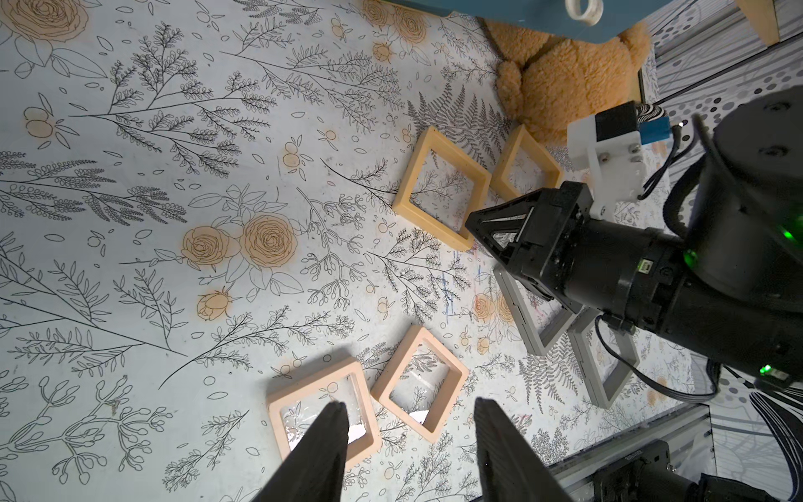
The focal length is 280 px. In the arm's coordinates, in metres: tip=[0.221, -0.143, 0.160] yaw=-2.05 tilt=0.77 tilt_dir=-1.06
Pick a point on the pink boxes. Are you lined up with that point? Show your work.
Pink boxes: pixel (313, 382)
Going straight down, the gripper lands at: (317, 346)
Gap right in the image ≈ -0.005 m
Gap up in the image ≈ -0.022 m
Image right, in the arm's axes = (cos(yaw), sin(yaw)) = (cos(-2.05), sin(-2.05)) = (-0.461, -0.887)
Image up, in the arm's axes = (-sin(yaw), cos(yaw)) = (0.887, -0.461)
Move = gap right · image right + gap up · image up = -0.005 · (-0.461, -0.887) + (-0.022) · (0.887, -0.461) = (-0.017, 0.015) m
Target = tip + move = (0.221, -0.143) + (-0.017, 0.015) = (0.204, -0.128) m
Distance to move = √((-0.017)² + 0.015²) = 0.023 m
Lined up (within 0.02 m)? 0.023 ≥ 0.02, so no
